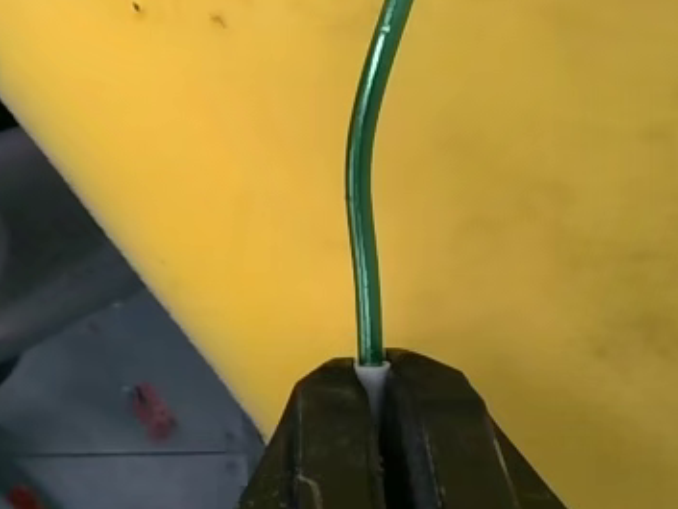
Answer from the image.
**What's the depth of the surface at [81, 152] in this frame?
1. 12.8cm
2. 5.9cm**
1

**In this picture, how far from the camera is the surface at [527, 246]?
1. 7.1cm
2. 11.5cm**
2

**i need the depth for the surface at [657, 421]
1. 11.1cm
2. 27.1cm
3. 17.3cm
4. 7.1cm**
1

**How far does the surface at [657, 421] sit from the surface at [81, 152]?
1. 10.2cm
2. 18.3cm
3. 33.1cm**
1

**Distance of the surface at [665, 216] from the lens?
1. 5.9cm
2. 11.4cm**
2

